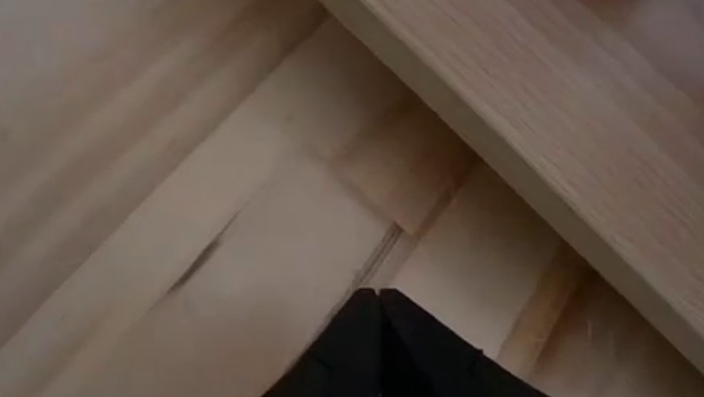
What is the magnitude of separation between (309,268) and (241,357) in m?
0.031

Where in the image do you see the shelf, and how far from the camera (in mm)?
(542,145), 134 mm

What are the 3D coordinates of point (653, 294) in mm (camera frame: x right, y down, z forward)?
(79, 25, 136)

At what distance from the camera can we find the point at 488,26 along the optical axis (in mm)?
135

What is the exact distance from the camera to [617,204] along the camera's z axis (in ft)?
0.452

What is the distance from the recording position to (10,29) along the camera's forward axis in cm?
13.4

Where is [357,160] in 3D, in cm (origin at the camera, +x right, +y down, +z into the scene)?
(0.2, -1.2, 16.1)

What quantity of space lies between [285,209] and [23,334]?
0.073 m

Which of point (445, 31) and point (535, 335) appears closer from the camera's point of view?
point (445, 31)

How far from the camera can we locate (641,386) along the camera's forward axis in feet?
0.592

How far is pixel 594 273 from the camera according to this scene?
0.184m

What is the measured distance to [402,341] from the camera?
0.079 meters

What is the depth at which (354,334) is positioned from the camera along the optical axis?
80 mm

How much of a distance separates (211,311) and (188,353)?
0.012m

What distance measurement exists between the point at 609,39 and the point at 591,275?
8.0 centimetres

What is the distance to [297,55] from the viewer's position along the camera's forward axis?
0.162m

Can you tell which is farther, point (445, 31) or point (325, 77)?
point (325, 77)
